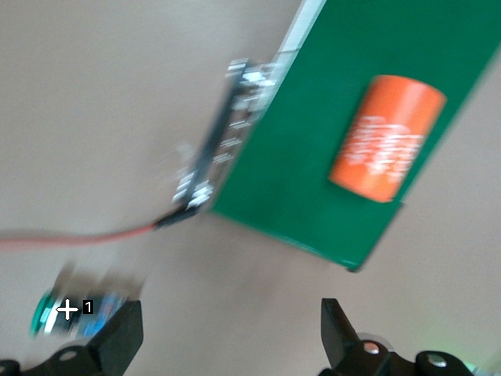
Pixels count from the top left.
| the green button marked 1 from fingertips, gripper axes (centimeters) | left by 17.0; down by 6.3; forward by 12.2 |
